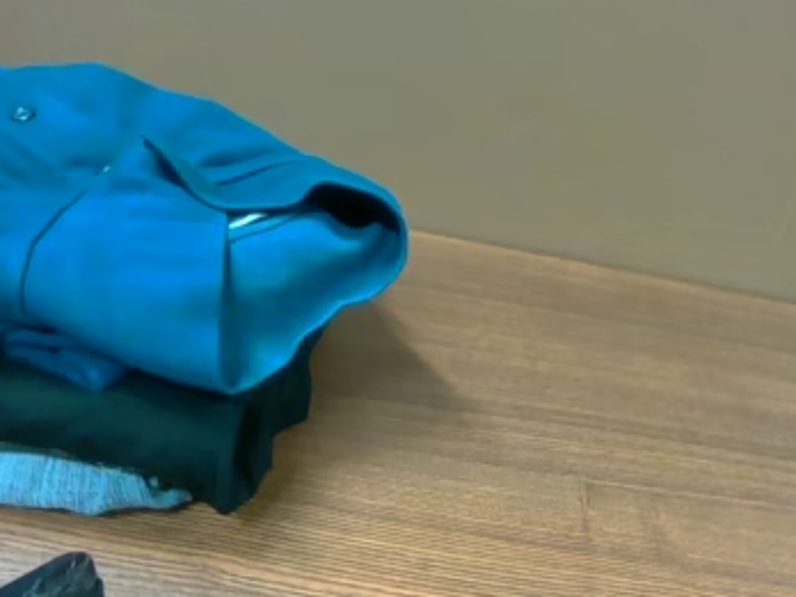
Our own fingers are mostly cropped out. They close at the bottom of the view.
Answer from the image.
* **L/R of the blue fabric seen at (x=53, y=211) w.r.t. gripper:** Left.
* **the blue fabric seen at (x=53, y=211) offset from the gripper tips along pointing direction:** 0.23 meters.
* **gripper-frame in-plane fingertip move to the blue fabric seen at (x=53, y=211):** 0.18 meters to the left / 0.02 meters down.
